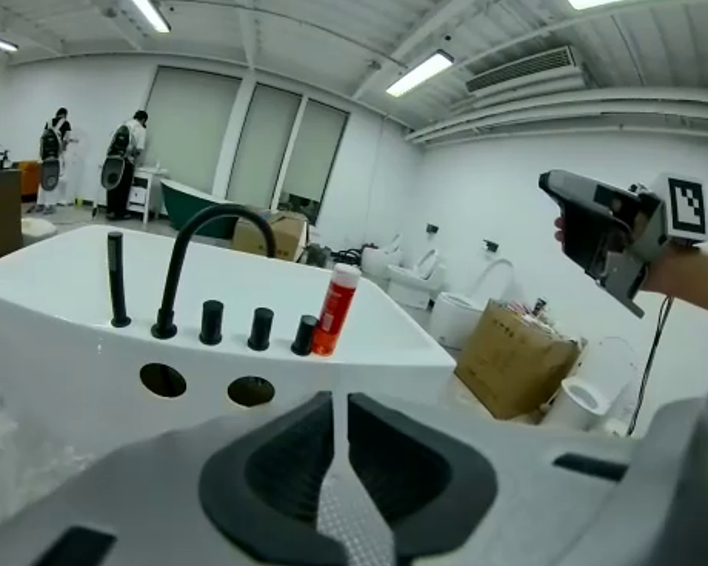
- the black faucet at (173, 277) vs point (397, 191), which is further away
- Point (397, 191)
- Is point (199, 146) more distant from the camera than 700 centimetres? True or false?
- False
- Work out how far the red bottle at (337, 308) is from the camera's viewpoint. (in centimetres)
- 48.5 centimetres
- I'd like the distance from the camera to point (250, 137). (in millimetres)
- 3329 millimetres
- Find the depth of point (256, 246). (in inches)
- 100.9 inches
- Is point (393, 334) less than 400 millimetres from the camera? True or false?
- False
